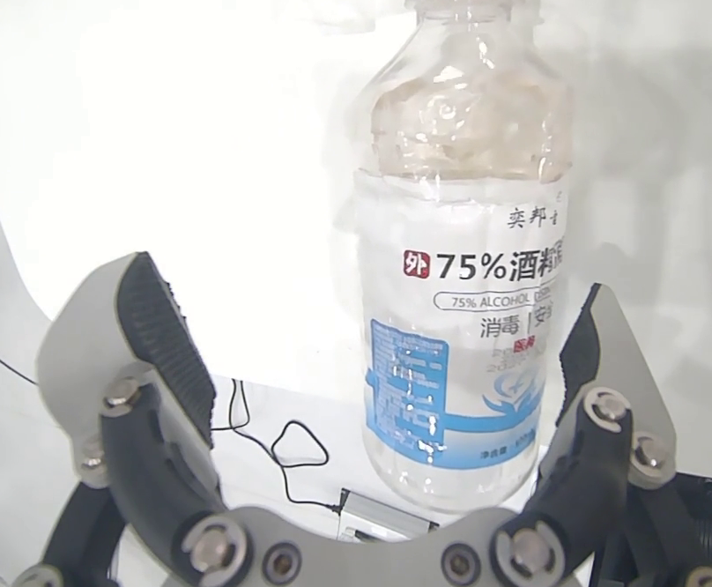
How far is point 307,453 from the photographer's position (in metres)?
1.190

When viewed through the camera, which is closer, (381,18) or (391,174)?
(391,174)

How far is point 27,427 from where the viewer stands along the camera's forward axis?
174.3 centimetres

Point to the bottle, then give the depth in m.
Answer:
[457, 256], 0.101 m

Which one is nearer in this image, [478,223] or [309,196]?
[478,223]

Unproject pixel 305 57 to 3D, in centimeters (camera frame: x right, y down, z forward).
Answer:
(-1.9, -9.0, 15.6)

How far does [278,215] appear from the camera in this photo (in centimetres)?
19.2

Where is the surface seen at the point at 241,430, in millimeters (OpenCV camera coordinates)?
(-331, 395, 1251)

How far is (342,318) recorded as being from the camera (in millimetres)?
206

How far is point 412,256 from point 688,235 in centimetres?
10.6

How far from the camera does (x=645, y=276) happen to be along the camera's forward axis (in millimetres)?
147

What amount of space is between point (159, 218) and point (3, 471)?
257.3 cm

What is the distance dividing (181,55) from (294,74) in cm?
5.4

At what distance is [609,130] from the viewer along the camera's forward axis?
0.131 m

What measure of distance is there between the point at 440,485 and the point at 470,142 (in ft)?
0.321

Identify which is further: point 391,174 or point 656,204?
point 656,204

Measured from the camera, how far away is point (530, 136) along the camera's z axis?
0.305ft

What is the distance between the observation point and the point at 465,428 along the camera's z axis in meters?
0.119
